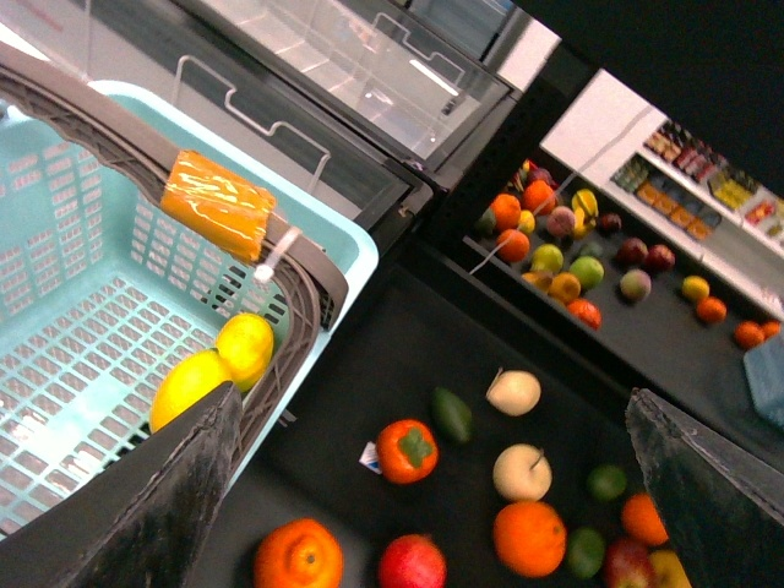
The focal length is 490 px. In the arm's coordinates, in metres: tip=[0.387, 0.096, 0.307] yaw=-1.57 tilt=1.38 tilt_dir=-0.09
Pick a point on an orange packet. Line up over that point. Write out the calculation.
Orange packet: at (218, 203)
Going straight down, the gripper lands: below the picture
Offset right in the picture ≈ -0.062 m
Offset up in the picture ≈ 0.121 m
Picture right, in the arm's axes = (cos(yaw), sin(yaw)) = (cos(-1.57), sin(-1.57)) = (0.001, -1.000)
Picture up, in the arm's axes = (-sin(yaw), cos(yaw)) = (1.000, 0.001)
Move = offset right × picture right + offset up × picture up = -0.062 × (0.001, -1.000) + 0.121 × (1.000, 0.001) = (0.121, 0.062) m
Target = tip + move = (0.387, 0.096) + (0.121, 0.062) = (0.508, 0.158) m
Distance to move = √(0.121² + 0.062²) = 0.136 m
Lined up already (within 0.02 m)? 0.136 ≥ 0.02, so no
